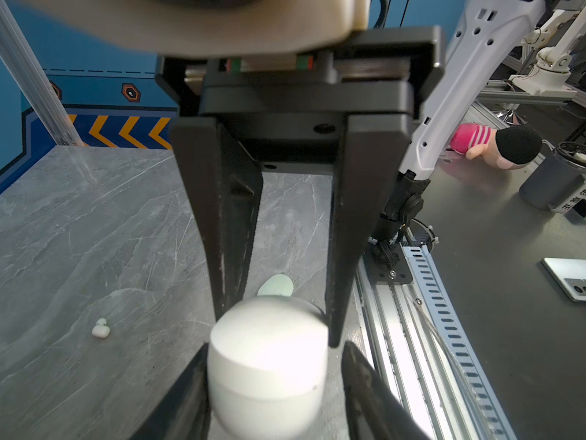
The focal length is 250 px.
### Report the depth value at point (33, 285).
About 357 millimetres.

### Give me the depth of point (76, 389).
About 282 millimetres.

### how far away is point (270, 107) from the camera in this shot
About 80 millimetres.

